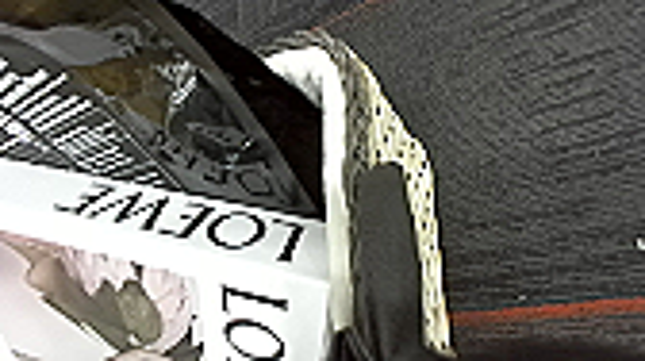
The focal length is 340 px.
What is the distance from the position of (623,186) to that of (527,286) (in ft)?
0.302

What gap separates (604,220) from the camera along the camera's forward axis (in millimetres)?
224

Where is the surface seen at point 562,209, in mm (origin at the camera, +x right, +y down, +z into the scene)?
(178, 18, 237)

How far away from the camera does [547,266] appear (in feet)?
0.766

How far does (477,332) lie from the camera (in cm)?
24.5

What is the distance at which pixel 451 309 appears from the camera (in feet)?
0.841

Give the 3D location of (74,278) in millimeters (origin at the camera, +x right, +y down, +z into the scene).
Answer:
(-127, 51, 178)

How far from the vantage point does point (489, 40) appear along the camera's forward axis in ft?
0.957

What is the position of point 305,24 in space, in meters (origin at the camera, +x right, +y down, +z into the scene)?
(-0.009, -0.191, 0.403)

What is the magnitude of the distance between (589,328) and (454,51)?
23.8 centimetres

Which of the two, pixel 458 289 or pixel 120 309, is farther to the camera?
pixel 458 289

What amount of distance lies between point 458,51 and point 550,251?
0.184 meters

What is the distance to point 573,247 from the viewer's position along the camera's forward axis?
22.9 cm

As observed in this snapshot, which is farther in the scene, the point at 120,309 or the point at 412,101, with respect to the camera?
the point at 412,101

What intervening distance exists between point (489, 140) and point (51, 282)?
31.4cm

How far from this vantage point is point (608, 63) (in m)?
0.245

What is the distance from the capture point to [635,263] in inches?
8.34

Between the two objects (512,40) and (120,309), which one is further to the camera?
(512,40)

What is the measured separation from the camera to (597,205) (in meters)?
0.228

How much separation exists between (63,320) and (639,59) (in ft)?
1.377

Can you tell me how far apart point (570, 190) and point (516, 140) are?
0.052 meters
